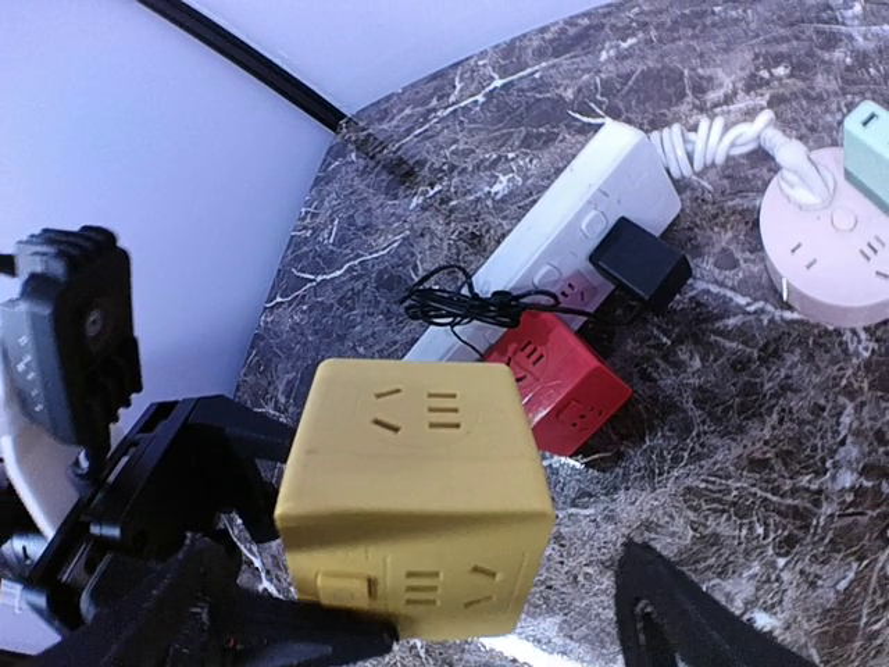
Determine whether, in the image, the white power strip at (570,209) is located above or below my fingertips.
Above
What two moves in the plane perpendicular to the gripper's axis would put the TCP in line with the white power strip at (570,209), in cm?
Right by 7.4 cm and up by 4.3 cm
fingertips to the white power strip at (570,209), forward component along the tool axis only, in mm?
190 mm
